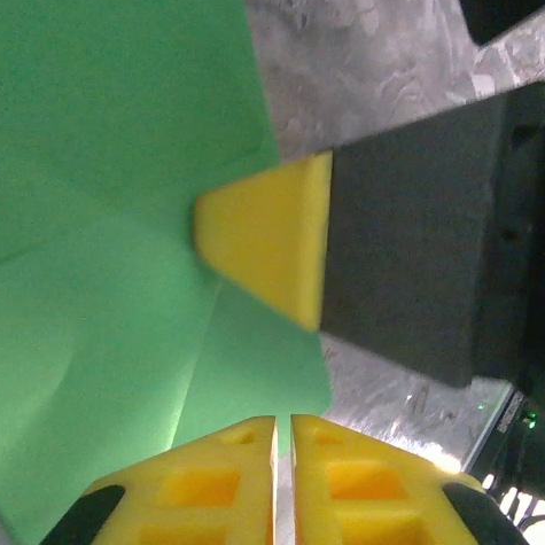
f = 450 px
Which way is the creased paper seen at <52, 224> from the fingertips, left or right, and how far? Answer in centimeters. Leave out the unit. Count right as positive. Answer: -5
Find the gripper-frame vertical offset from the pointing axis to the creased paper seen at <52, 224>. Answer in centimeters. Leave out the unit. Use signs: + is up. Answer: 4
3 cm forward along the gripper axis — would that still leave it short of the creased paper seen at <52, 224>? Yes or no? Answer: No
